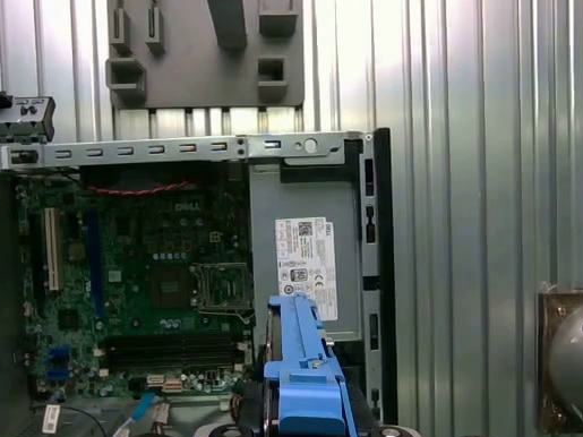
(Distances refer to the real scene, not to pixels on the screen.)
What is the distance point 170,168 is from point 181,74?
190 mm

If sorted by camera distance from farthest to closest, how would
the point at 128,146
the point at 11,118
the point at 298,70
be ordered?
the point at 298,70, the point at 11,118, the point at 128,146

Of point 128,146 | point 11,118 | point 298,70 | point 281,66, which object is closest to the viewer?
point 128,146

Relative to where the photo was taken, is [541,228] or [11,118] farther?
[541,228]

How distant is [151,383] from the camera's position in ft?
1.513

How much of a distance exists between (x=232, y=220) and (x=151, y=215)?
3.37 inches

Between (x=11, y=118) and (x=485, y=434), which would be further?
(x=485, y=434)

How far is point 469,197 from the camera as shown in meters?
0.502

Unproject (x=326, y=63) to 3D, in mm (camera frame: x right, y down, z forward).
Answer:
(38, -167, 492)

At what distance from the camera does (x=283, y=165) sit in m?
0.325

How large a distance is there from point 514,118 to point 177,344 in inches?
17.38

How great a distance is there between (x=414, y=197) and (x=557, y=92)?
196 millimetres

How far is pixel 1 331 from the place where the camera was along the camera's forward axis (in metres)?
0.414

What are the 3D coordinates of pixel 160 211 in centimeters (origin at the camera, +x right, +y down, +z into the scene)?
(-13.8, -0.8, 46.4)

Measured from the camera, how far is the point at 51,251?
446mm

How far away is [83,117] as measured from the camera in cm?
47.9

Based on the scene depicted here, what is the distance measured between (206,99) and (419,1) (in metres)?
0.255

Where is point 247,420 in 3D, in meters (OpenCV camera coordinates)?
(-0.012, 0.055, 0.119)

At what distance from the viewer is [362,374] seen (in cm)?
33.1

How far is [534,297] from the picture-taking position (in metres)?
0.506

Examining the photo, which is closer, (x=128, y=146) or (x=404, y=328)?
(x=128, y=146)

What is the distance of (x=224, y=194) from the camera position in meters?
0.466

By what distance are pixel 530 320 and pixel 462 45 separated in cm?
31.4
